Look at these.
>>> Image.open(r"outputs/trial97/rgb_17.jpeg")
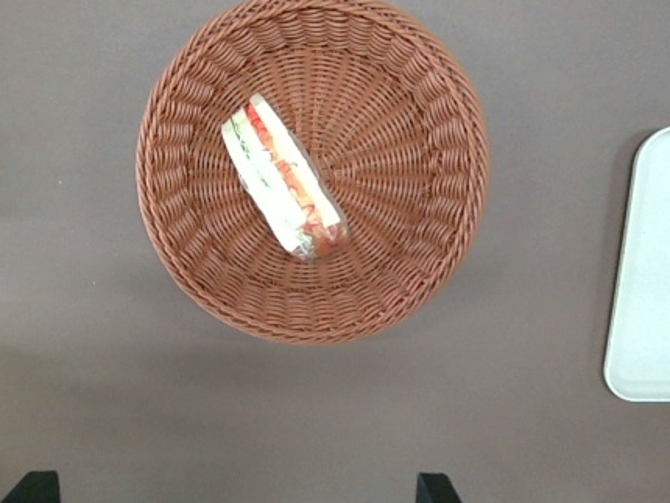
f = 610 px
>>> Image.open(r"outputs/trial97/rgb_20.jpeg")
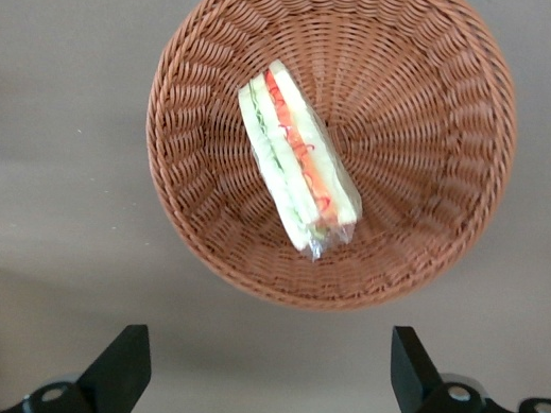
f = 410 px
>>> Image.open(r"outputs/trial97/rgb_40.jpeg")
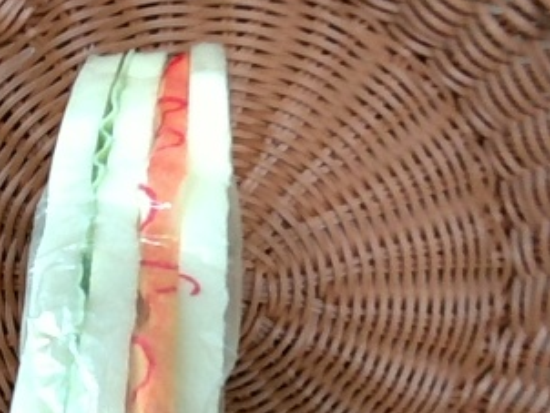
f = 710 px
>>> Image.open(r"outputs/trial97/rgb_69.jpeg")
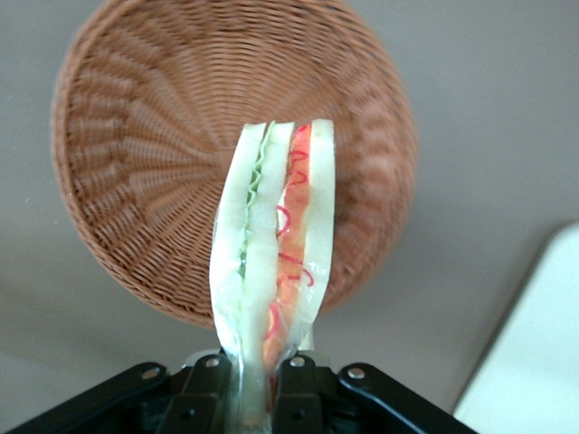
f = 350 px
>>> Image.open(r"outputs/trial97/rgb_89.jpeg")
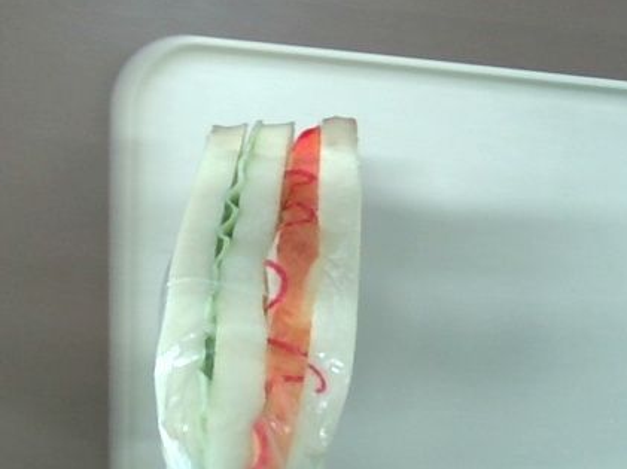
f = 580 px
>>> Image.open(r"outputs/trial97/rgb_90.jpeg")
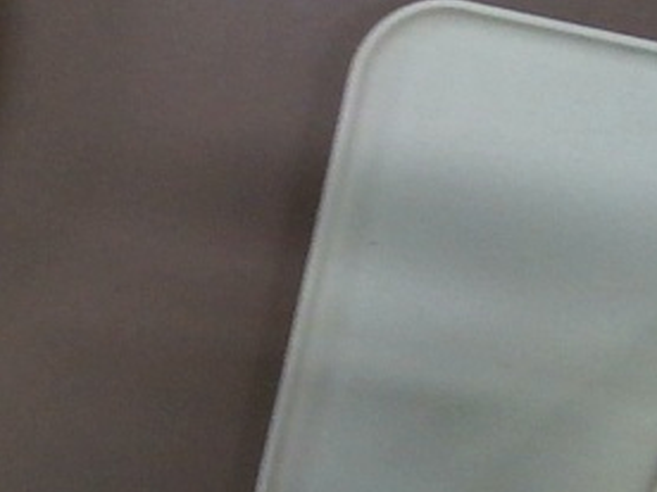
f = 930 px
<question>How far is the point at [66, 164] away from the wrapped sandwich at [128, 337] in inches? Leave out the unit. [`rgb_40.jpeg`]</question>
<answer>2.2</answer>
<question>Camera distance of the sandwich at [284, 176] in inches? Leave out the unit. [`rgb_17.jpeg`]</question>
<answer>18.4</answer>
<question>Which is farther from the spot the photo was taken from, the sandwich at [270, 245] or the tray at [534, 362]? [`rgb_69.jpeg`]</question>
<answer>tray</answer>
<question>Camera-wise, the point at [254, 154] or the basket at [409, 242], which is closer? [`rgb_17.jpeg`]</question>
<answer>point at [254, 154]</answer>
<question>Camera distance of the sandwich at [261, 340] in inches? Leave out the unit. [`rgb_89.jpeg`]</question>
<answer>5.1</answer>
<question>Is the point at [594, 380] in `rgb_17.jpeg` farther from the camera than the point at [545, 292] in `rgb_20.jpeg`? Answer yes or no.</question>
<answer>yes</answer>
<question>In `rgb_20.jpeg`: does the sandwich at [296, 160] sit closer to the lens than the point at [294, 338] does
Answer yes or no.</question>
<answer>yes</answer>
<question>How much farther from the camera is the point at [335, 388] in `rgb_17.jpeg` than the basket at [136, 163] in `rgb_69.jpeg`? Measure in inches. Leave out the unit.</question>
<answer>10.7</answer>
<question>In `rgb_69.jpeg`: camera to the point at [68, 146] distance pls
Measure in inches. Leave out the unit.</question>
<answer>11.4</answer>
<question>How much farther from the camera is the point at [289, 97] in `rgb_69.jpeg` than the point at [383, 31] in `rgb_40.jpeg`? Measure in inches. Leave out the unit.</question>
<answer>1.8</answer>
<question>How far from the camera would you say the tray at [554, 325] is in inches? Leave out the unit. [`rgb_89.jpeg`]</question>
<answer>11.6</answer>
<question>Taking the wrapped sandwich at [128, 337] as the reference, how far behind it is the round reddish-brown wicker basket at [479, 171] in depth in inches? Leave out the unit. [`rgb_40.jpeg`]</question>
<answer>4.0</answer>
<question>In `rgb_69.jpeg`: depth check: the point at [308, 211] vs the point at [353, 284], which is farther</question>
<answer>point at [353, 284]</answer>
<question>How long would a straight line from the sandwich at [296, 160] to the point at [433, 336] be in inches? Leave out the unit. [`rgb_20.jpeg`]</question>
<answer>11.0</answer>
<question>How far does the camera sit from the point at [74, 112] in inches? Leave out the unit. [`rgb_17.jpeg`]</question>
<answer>21.3</answer>
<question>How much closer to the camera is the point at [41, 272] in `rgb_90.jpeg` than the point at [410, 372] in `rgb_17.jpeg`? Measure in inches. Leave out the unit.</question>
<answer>8.6</answer>
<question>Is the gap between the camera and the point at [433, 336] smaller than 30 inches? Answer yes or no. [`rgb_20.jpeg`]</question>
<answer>yes</answer>
